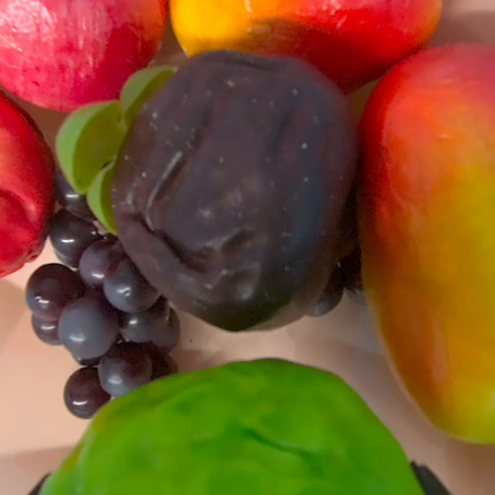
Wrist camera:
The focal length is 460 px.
**Is the dark maroon fruit located at (234, 191) narrow enough for gripper fingers that max out at 2 cm? Return a boolean.**
False

**To place the dark maroon fruit located at (234, 191) at the green round fruit located at (234, 476), would a person move it down or up in the picture?**
Down

